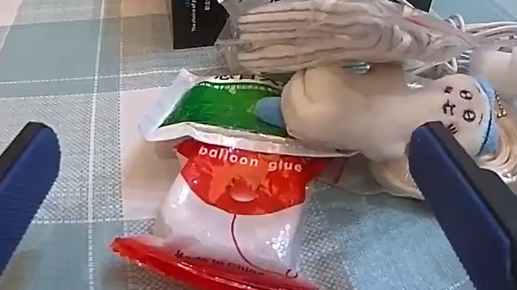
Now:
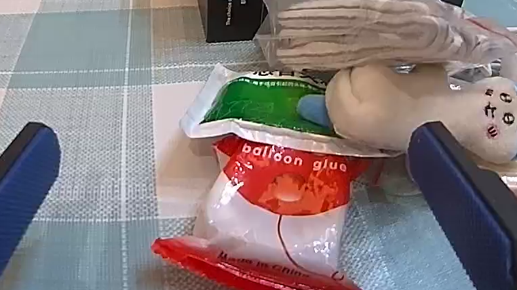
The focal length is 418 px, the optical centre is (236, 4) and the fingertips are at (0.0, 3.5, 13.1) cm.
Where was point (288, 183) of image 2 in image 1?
[243, 184]
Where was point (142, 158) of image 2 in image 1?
[108, 161]
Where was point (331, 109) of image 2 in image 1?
[285, 110]
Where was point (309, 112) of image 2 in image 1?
[265, 114]
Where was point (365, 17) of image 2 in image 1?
[313, 19]
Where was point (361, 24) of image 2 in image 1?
[310, 26]
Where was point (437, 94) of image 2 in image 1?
[393, 93]
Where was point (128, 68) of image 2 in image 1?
[97, 76]
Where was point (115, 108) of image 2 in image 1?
[84, 114]
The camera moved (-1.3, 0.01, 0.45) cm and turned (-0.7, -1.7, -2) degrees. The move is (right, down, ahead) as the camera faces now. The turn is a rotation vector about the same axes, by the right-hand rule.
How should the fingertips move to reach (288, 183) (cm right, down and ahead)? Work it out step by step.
Same point in image 1: (243, 184)
Lens distortion: too large to triangulate
Depth ≈ 12.5 cm
Right of the camera ≈ 1.7 cm
Down from the camera ≈ 5.8 cm
Offset = (right, down, depth) - fingertips = (1.7, 5.8, 12.5) - (0.0, 3.5, 13.1) = (1.7, 2.3, -0.6) cm
Is that point where the fingertips would close? no
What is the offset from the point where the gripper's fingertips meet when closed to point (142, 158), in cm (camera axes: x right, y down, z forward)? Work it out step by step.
Same point in image 1: (108, 161)
Lens distortion: too large to triangulate
Depth ≈ 16.0 cm
Right of the camera ≈ -3.9 cm
Down from the camera ≈ 6.3 cm
Offset = (right, down, depth) - fingertips = (-3.9, 6.3, 16.0) - (0.0, 3.5, 13.1) = (-3.9, 2.8, 2.9) cm
Is that point where the fingertips would close? no
